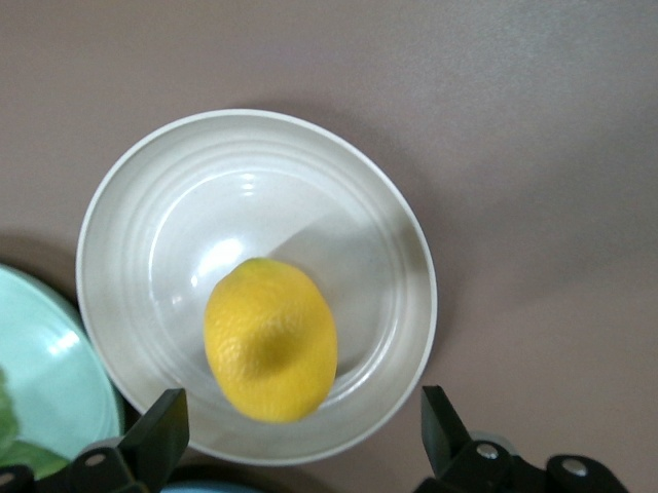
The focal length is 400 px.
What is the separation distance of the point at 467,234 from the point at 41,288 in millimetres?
247

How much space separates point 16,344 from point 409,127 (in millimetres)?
282

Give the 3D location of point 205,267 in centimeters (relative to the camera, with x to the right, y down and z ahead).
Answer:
(-7.3, 1.1, 22.9)

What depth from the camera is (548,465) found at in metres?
0.10

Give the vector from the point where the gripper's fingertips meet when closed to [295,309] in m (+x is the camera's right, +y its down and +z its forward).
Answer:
(-0.005, -0.033, 0.012)

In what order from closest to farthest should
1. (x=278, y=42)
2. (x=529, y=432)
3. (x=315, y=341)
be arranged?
(x=315, y=341)
(x=278, y=42)
(x=529, y=432)

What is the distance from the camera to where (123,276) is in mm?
230

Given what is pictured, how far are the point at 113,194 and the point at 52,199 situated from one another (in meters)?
0.06

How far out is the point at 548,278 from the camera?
0.675 feet

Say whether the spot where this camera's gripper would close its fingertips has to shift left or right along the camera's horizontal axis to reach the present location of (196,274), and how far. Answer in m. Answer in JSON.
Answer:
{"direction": "left", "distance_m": 0.067}

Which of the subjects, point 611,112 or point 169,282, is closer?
point 611,112

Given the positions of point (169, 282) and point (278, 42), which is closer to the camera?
point (278, 42)

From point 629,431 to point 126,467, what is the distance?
246 mm

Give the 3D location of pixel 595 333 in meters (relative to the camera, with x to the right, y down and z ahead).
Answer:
(0.139, 0.045, 0.207)

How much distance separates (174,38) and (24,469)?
0.20 metres

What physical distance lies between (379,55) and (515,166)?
0.09 metres

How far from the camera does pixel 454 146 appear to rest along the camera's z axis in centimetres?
20.0

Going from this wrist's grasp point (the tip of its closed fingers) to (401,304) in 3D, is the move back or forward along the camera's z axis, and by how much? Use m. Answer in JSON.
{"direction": "forward", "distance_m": 0.044}

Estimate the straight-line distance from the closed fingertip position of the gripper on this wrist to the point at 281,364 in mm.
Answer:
16

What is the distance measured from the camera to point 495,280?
21.1cm

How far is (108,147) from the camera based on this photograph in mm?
228

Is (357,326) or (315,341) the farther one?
(357,326)

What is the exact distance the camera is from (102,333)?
227mm

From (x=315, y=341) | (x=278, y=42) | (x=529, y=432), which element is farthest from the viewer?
(x=529, y=432)

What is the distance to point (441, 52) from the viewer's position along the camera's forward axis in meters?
0.19

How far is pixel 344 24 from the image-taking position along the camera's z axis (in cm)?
19.5

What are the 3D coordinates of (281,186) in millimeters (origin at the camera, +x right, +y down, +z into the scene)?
(-27, -33, 211)
